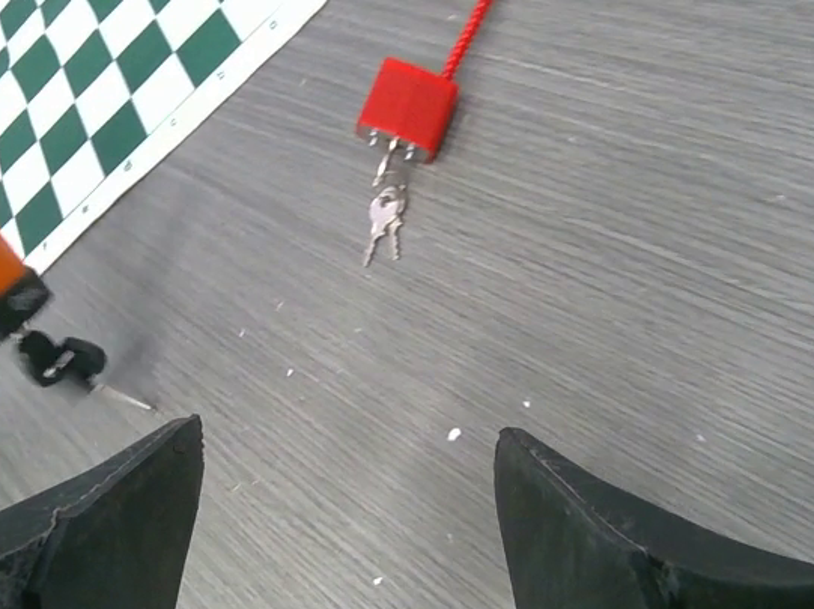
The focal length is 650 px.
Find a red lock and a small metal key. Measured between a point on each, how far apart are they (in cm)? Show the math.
Red lock: pixel (410, 104), depth ≈ 25.9 cm
Small metal key: pixel (388, 203), depth ≈ 27.7 cm
Difference across the image ≈ 3.6 cm
Depth difference = 27.7 - 25.9 = 1.8 cm
Straight-line distance = √(difference across the image² + depth difference²) = √(3.6² + 1.8²) = 4.0 cm
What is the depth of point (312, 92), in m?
0.32
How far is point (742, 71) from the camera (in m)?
0.22
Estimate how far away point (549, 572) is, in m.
0.10
